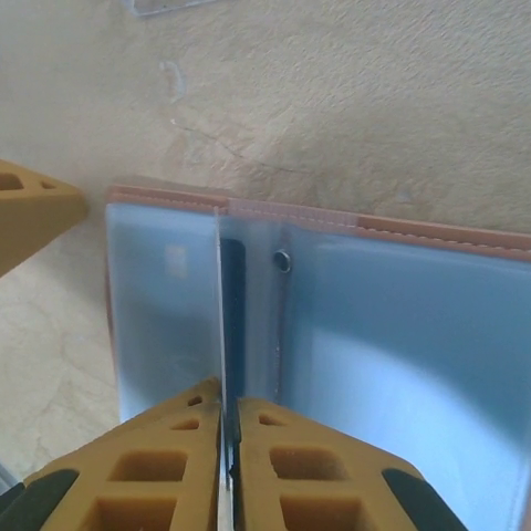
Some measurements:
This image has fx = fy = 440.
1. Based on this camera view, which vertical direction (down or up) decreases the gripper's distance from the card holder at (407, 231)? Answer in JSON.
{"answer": "up"}
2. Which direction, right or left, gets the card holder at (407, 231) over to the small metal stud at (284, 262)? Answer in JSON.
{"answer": "left"}
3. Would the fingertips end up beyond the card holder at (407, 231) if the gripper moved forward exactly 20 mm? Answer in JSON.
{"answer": false}
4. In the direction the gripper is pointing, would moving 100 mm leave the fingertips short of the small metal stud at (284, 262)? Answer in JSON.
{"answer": false}
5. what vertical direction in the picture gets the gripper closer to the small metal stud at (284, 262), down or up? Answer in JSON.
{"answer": "up"}
